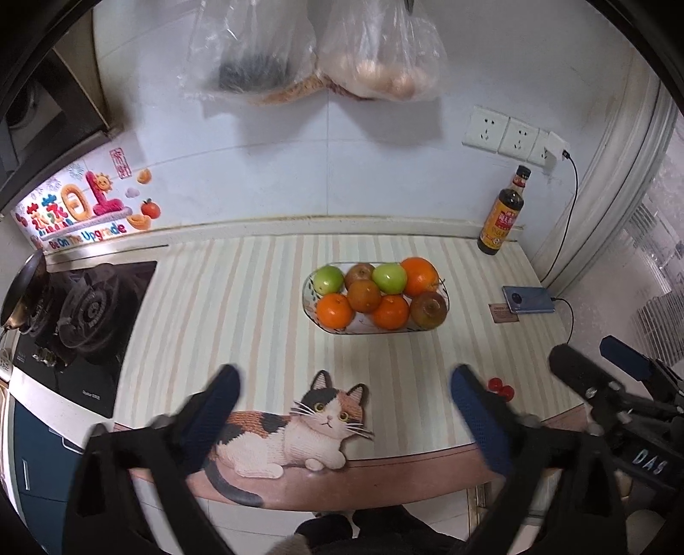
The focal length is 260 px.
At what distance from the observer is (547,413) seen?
363mm

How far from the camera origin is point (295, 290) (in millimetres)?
512

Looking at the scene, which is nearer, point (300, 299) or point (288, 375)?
point (288, 375)

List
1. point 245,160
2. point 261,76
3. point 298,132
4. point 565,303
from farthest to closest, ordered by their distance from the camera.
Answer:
point 565,303 > point 245,160 > point 298,132 > point 261,76

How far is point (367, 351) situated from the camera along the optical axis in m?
0.444

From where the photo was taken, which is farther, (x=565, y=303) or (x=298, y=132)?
(x=565, y=303)

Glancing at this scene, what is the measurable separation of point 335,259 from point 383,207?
16.2 cm

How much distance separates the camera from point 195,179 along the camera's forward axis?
0.459 m

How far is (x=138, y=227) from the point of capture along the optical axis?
0.534 m

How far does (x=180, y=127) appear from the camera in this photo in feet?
1.163

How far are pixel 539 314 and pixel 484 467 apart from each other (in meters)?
0.380

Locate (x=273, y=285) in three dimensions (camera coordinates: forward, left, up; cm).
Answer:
(51.8, 14.2, 1.0)

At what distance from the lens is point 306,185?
1.678 feet

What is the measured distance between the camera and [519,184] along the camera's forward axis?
1.460ft

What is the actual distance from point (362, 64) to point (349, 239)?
0.400 meters

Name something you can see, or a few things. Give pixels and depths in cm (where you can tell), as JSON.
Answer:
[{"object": "gas stove", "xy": [81, 315]}, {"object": "dark sauce bottle", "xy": [502, 213], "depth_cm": 50.3}, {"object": "cat sticker", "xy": [299, 423], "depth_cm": 36.7}, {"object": "glass fruit bowl", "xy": [311, 308]}, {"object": "phone", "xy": [528, 299], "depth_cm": 51.4}]

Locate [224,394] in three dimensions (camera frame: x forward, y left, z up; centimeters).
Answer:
(9.2, 4.8, -4.2)

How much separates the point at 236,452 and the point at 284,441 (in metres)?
0.082
